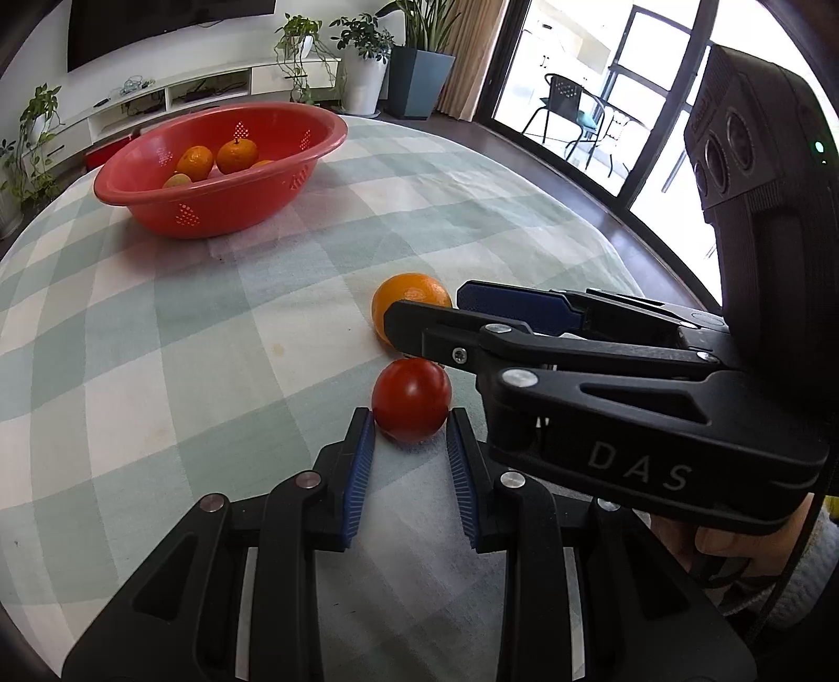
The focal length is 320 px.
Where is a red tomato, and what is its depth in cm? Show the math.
Location: (412, 394)
Endpoints: (374, 387), (447, 412)
Span in the image = sqrt((447 - 374)**2 + (412 - 387)**2) = 77 px
Real span ~ 2.9 cm
Distance from the camera = focal length * real span / span in the image = 320 * 2.9 / 77 = 12.1 cm
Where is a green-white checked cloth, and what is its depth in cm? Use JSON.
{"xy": [164, 372], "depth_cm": 12.2}
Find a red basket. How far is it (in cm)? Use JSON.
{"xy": [289, 134], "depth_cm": 23.6}
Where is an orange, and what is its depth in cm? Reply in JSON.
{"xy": [418, 287], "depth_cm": 14.4}
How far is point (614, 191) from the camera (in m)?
1.698
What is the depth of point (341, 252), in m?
0.191
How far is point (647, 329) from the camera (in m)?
0.103
